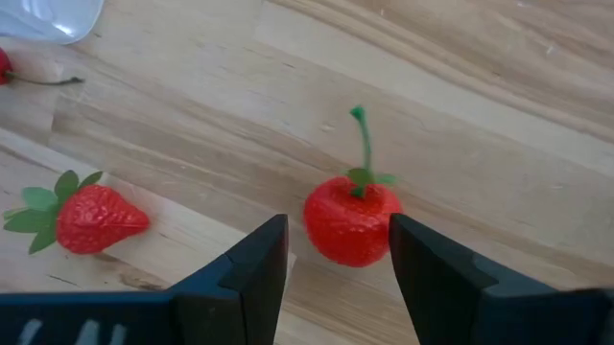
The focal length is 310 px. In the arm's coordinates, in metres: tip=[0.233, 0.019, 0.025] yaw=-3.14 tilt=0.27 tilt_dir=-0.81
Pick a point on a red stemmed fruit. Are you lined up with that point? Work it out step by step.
Red stemmed fruit: pixel (350, 220)
Going straight down, the gripper lands at: (345, 216)
Offset right in the image ≈ 0.002 m
Offset up in the image ≈ -0.002 m
Image right, in the arm's axes = (cos(yaw), sin(yaw)) = (cos(-3.14), sin(-3.14)) = (-1.000, -0.002)
Image up, in the arm's axes = (-sin(yaw), cos(yaw)) = (0.002, -1.000)
Move = offset right * image right + offset up * image up = 0.002 * (-1.000, -0.002) + (-0.002) * (0.002, -1.000) = (-0.002, 0.002) m
New position = tip + move = (0.233, 0.019) + (-0.002, 0.002) = (0.231, 0.021) m
Length of the move = sqrt((-0.002)^2 + 0.002^2) = 0.003 m
Lined up (within 0.02 m)? 0.003 < 0.02, so yes
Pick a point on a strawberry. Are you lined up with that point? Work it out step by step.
Strawberry: pixel (85, 218)
Going straight down, the gripper lands at: (345, 216)
Offset right in the image ≈ -0.118 m
Offset up in the image ≈ -0.007 m
Image right, in the arm's axes = (cos(yaw), sin(yaw)) = (cos(-3.14), sin(-3.14)) = (-1.000, -0.002)
Image up, in the arm's axes = (-sin(yaw), cos(yaw)) = (0.002, -1.000)
Move = offset right * image right + offset up * image up = -0.118 * (-1.000, -0.002) + (-0.007) * (0.002, -1.000) = (0.118, 0.007) m
New position = tip + move = (0.233, 0.019) + (0.118, 0.007) = (0.351, 0.026) m
Length of the move = sqrt(0.118^2 + 0.007^2) = 0.118 m
Lined up (within 0.02 m)? 0.118 >= 0.02, so no
